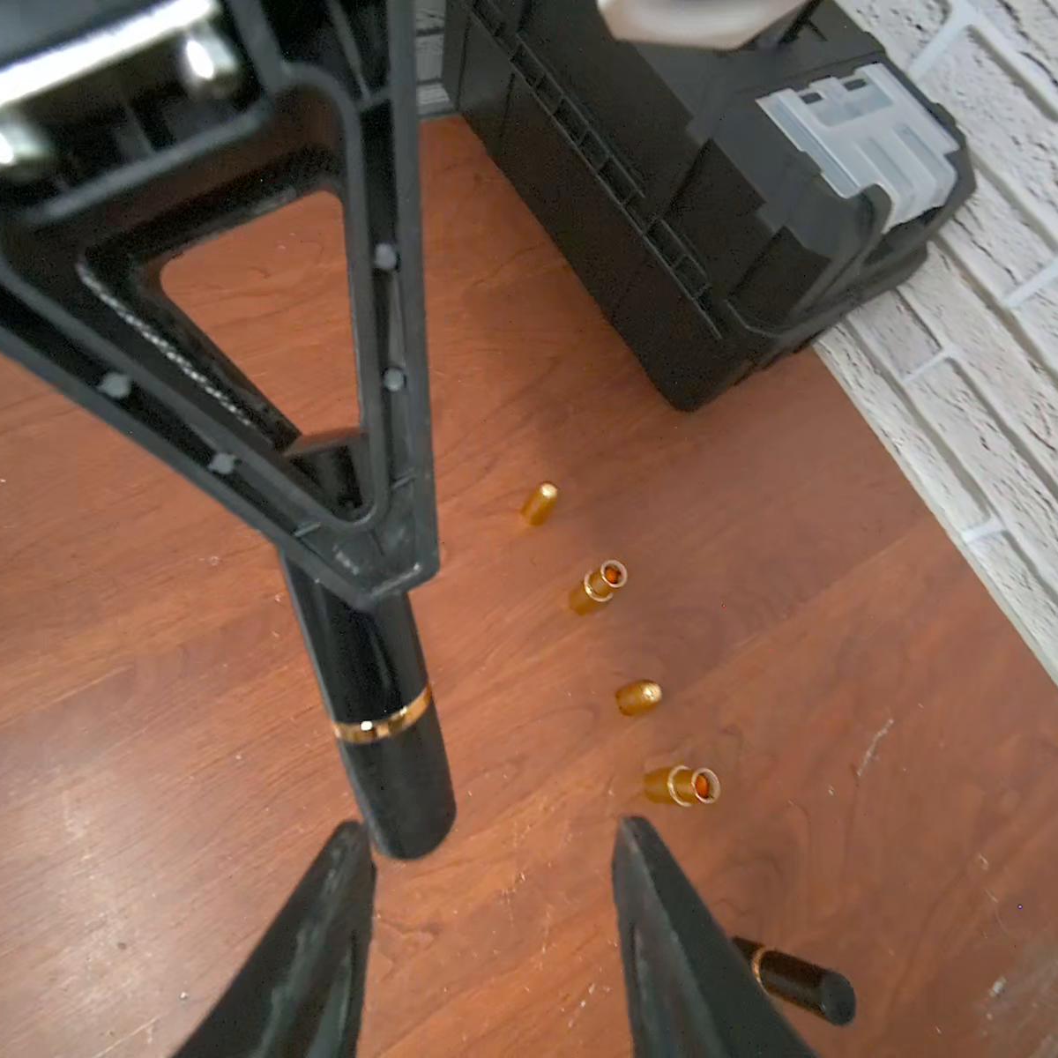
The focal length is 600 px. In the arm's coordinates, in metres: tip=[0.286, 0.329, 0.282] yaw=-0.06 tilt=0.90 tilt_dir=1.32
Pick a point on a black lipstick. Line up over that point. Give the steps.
Black lipstick: at (390, 731)
Where the gripper would land: (389, 815)
Error right in the picture: about -0.018 m
Error up in the picture: about 0.019 m
Picture right, in the arm's axes = (cos(yaw), sin(yaw)) = (cos(-0.06), sin(-0.06)) = (0.998, -0.060)
Picture up, in the arm's axes = (-sin(yaw), cos(yaw)) = (0.060, 0.998)
Move = error right * picture right + error up * picture up = -0.018 * (0.998, -0.060) + 0.019 * (0.060, 0.998) = (-0.017, 0.020) m
Goal = tip + move = (0.286, 0.329) + (-0.017, 0.020) = (0.269, 0.349) m
Distance to move = sqrt((-0.017)^2 + 0.020^2) = 0.026 m
Lined up before the move (within 0.02 m)? 0.026 >= 0.02, so no
